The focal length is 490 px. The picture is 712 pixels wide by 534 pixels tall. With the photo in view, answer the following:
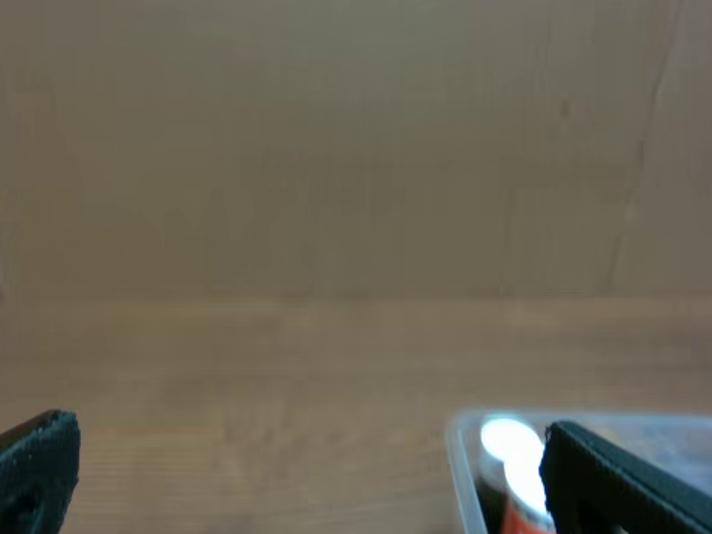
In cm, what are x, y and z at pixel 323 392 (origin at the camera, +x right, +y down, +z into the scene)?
(-3.2, 12.1, 46.6)

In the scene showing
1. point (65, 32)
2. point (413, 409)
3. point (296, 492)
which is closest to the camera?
point (296, 492)

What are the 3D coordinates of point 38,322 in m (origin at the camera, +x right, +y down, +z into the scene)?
(-0.397, 0.069, 0.569)

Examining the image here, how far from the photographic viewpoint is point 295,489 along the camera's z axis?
357 millimetres

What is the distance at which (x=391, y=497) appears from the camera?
0.357 metres

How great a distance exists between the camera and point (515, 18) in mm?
533

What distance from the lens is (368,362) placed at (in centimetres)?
51.5

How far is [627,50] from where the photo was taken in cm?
55.5

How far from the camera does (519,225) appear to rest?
0.627 m

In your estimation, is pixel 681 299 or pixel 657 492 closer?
pixel 657 492

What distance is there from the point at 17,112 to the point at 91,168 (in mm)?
100

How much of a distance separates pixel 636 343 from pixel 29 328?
2.320ft

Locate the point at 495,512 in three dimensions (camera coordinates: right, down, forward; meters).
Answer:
(0.070, 0.124, 0.251)

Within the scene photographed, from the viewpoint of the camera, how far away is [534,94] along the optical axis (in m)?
0.566

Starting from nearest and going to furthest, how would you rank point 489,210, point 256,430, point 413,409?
point 256,430
point 413,409
point 489,210

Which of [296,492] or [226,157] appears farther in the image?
[226,157]

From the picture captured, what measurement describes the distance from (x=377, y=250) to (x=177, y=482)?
14.30 inches

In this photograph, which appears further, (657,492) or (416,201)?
(416,201)

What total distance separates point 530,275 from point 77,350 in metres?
0.561

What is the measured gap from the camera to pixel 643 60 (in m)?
0.562

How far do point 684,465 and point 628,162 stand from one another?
1.334 ft

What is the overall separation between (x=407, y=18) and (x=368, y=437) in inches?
16.75

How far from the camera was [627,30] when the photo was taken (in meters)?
0.548
